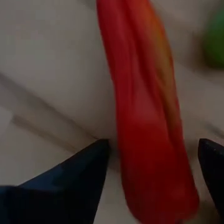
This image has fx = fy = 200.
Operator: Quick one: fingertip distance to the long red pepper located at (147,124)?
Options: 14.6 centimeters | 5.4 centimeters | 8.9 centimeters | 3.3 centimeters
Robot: 3.3 centimeters
